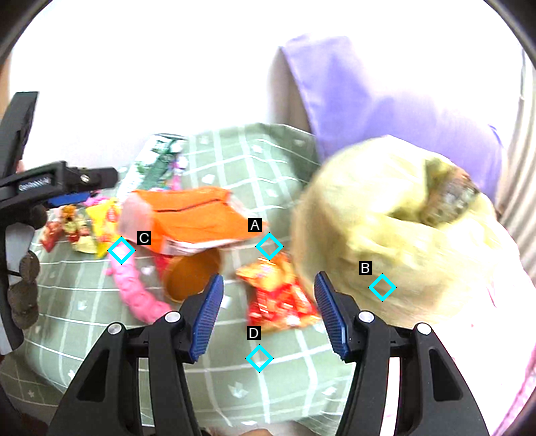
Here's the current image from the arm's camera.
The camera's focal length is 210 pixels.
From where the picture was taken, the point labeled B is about 5in away.
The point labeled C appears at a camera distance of 8in.
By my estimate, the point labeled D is 6in from the camera.
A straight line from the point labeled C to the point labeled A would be 7in long.
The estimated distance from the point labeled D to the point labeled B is 5in.
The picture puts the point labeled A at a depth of 10in.
